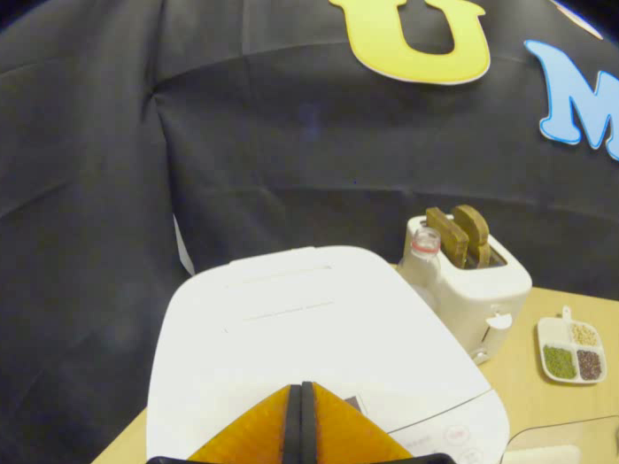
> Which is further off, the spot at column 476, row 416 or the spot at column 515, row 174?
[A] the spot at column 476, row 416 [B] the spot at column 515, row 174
B
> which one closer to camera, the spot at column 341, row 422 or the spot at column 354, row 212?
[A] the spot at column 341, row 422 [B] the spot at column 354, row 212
A
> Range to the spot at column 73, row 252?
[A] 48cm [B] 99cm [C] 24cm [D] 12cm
A
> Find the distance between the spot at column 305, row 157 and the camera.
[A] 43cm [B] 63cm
B
